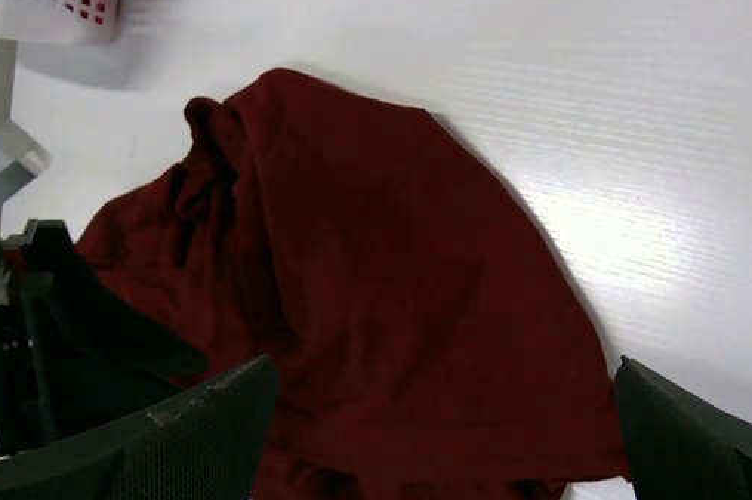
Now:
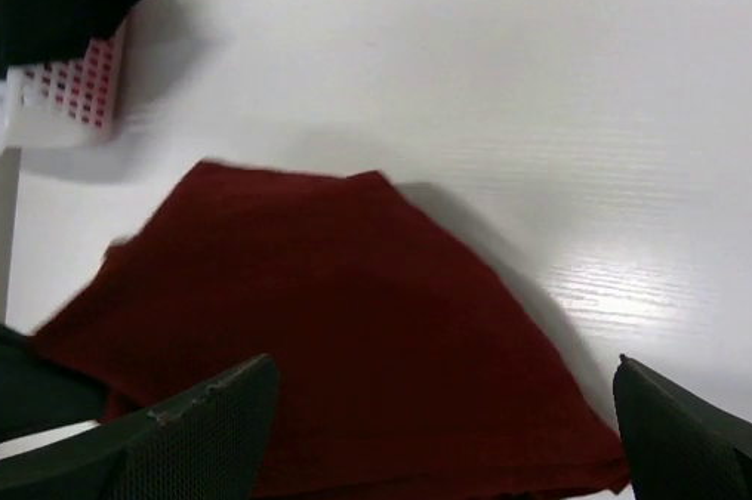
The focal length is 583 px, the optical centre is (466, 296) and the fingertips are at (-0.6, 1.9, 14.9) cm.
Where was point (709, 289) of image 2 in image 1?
out of view
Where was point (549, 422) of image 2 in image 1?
[569, 408]
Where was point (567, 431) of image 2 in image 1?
[587, 419]
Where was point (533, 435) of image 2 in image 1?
[549, 422]
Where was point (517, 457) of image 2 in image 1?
[529, 444]
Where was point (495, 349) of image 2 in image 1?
[520, 325]
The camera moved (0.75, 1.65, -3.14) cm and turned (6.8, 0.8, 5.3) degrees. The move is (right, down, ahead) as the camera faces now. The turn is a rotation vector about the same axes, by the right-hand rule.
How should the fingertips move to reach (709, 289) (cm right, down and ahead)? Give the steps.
In image 1: out of view, so can't triangulate
Depth ≈ 30.5 cm
Right of the camera = (x - centre x) × depth / focal length = (709 - 466) × 30.5 / 583 = 12.7 cm
Down from the camera = (y - centre y) × depth / focal length = (289 - 296) × 30.5 / 583 = -0.4 cm
Offset = (right, down, depth) - fingertips = (12.7, -0.4, 30.5) - (-0.6, 1.9, 14.9) = (13.3, -2.3, 15.6) cm
Between the fingers? no
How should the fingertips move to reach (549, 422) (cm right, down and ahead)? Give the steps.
In image 1: (569, 408)
Lens distortion: small
Without the rotation = (569, 408) rotated by (-6.8, -0.8, -5.3) degrees = (577, 471)
Shift in y = 471 - 422 = 49 px
Pixels from centre = 471 - 296 = 175 px
Depth = (focal length × move down - pixels from centre × move ahead) / shift = (583 × 1.65 - 175 × (-3.14)) / 49 = (961.95 - (-549.5)) / 49 = 1511.45 / 49 = 30.8 cm
Right of the camera = (x - centre x) × depth / focal length = (549 - 466) × 30.8 / 583 = 4.4 cm
Down from the camera = (y - centre y) × depth / focal length = (422 - 296) × 30.8 / 583 = 6.7 cm
Offset = (right, down, depth) - fingertips = (4.4, 6.7, 30.8) - (-0.6, 1.9, 14.9) = (5.0, 4.8, 15.9) cm
Between the fingers? no
